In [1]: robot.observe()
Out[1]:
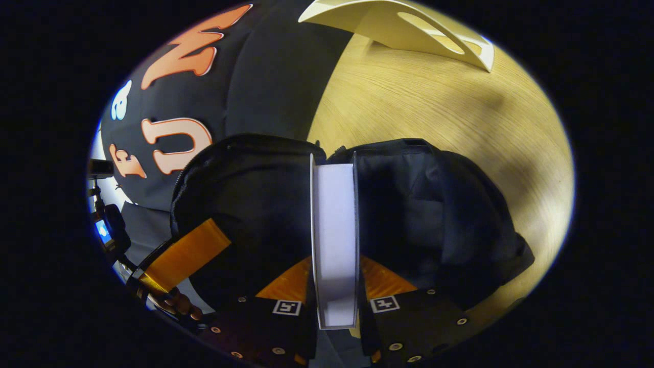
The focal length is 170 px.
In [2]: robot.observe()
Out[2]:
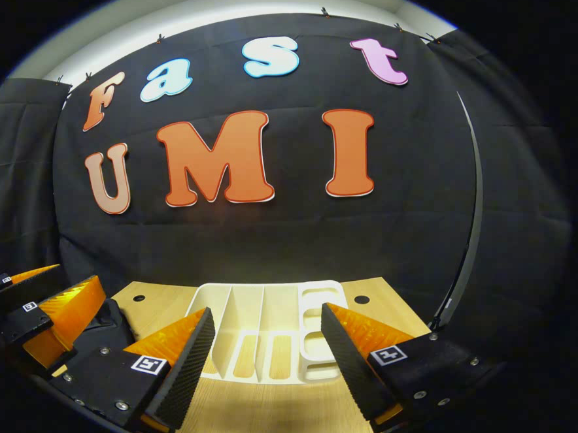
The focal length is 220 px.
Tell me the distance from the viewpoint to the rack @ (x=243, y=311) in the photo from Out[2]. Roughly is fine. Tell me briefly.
I'd estimate 45 cm.
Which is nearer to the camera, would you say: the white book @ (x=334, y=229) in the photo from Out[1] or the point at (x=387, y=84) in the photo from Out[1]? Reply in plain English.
Should be the white book @ (x=334, y=229) in the photo from Out[1].
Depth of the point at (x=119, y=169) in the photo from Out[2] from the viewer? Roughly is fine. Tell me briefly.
Close to 54 cm.
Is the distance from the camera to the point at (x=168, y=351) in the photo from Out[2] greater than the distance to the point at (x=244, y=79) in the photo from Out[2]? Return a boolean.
False
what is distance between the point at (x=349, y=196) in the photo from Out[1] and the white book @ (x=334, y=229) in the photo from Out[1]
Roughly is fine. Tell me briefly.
approx 3 cm
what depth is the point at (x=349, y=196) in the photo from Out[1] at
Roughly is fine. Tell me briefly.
Close to 12 cm.
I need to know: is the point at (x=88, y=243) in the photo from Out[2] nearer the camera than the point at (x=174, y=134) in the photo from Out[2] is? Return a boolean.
False
